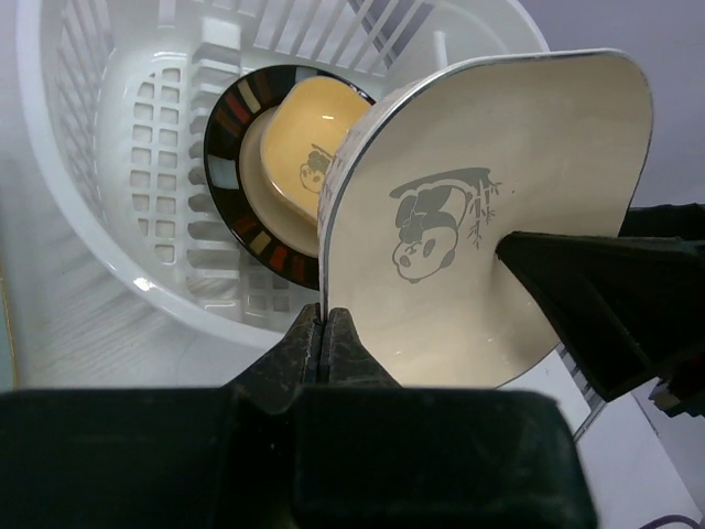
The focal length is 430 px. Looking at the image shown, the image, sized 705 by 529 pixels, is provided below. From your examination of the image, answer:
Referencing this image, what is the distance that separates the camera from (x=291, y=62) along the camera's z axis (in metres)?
0.44

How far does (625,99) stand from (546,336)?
0.362ft

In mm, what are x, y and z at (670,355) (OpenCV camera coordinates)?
(114, 30, 150)

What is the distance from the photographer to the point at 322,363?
0.310ft

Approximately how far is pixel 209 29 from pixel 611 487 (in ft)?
2.26

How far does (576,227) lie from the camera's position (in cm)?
19.6

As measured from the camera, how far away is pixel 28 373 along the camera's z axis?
319 mm

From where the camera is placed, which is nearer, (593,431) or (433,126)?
(433,126)

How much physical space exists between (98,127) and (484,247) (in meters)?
0.32

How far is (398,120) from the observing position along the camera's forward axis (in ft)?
0.47

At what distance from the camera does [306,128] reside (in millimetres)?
394

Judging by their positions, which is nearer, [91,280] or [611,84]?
[611,84]

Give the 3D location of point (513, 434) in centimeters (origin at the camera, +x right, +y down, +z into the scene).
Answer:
(1.3, 1.2, 3.2)

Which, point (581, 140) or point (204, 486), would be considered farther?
point (581, 140)

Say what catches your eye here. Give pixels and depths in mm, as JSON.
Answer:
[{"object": "plastic bin", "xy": [100, 165], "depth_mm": 356}, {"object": "cream plate", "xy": [485, 211], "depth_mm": 191}]

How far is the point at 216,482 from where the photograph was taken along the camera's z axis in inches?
1.48

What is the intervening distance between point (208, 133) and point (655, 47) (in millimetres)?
391

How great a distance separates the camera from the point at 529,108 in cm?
16.0
